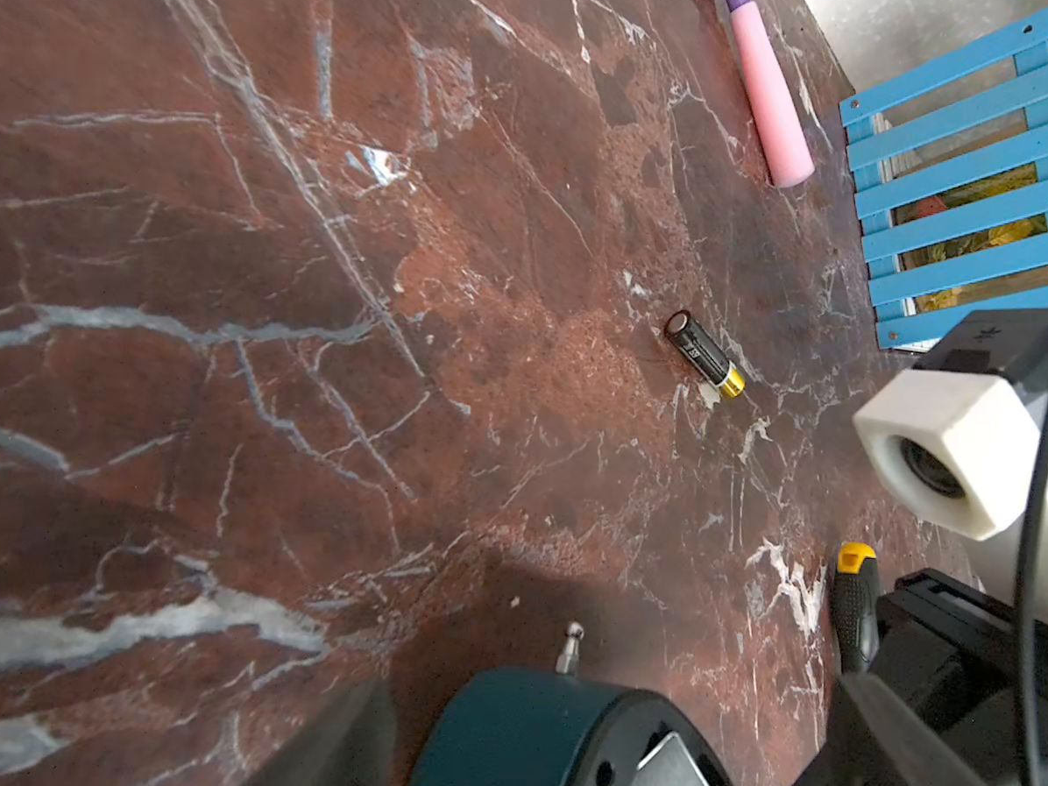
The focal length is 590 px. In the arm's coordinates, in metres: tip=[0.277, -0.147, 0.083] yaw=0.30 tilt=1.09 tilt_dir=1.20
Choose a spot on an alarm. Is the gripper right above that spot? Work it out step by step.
Alarm: pixel (496, 772)
Where the gripper would land: (371, 665)
Gap right in the picture ≈ 0.014 m
Gap up in the picture ≈ -0.019 m
Picture right, in the arm's axes = (cos(yaw), sin(yaw)) = (cos(0.30), sin(0.30)) = (0.955, 0.296)
Picture up, in the arm's axes = (-sin(yaw), cos(yaw)) = (-0.296, 0.955)
Move = gap right × picture right + gap up × picture up = 0.014 × (0.955, 0.296) + (-0.019) × (-0.296, 0.955) = (0.019, -0.014) m
Target = tip + move = (0.277, -0.147) + (0.019, -0.014) = (0.296, -0.161) m
Distance to move = √(0.019² + (-0.014)²) = 0.024 m
Lined up (within 0.02 m)? 0.024 ≥ 0.02, so no
